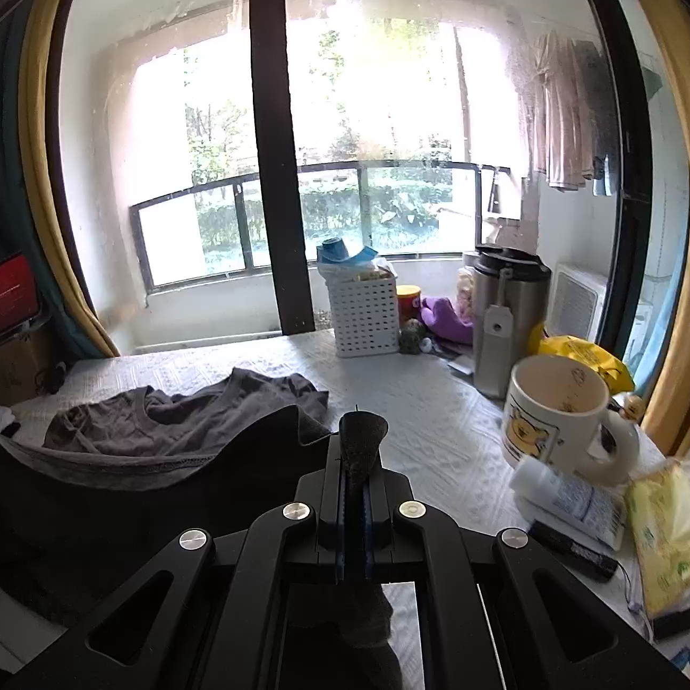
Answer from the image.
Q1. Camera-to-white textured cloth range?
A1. 13.2 inches

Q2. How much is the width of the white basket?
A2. 3.7 inches

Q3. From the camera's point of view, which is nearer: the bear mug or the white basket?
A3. the bear mug

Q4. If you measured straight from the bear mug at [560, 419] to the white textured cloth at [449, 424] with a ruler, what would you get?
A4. 5.3 inches

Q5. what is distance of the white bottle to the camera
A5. 7.9 inches

